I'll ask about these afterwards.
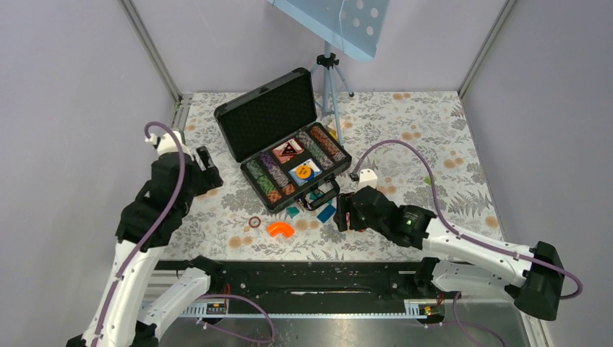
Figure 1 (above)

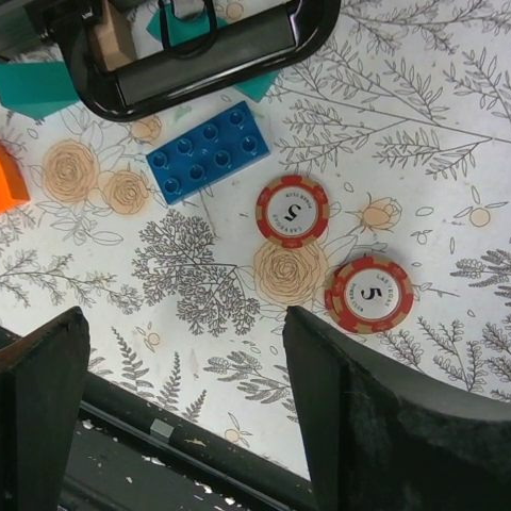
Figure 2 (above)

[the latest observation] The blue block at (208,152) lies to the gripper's right.
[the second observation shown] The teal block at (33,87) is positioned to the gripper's left.
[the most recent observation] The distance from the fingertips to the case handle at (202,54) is 5.4 inches.
